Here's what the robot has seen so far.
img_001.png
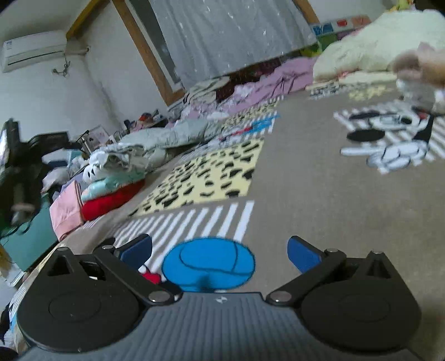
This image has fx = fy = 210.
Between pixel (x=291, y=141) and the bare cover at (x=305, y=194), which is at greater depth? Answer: pixel (x=291, y=141)
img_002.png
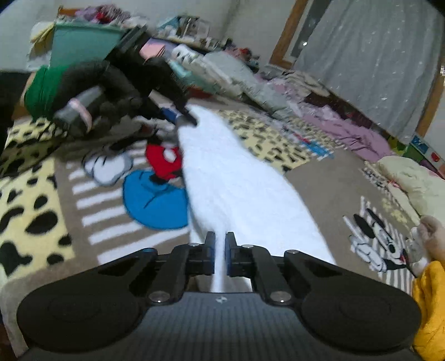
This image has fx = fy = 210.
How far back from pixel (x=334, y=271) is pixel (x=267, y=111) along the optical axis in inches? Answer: 31.5 in
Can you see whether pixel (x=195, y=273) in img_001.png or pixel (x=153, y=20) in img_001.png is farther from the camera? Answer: pixel (x=153, y=20) in img_001.png
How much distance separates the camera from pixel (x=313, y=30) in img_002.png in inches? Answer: 49.3 in
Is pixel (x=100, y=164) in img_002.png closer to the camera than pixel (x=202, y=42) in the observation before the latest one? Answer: yes
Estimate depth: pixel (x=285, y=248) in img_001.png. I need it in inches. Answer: 6.6 in
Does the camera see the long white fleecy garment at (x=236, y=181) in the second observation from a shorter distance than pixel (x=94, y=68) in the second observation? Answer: no
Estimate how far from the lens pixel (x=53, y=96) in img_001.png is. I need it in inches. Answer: 54.2 in
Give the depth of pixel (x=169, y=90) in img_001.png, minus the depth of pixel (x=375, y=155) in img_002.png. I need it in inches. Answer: 31.2 in
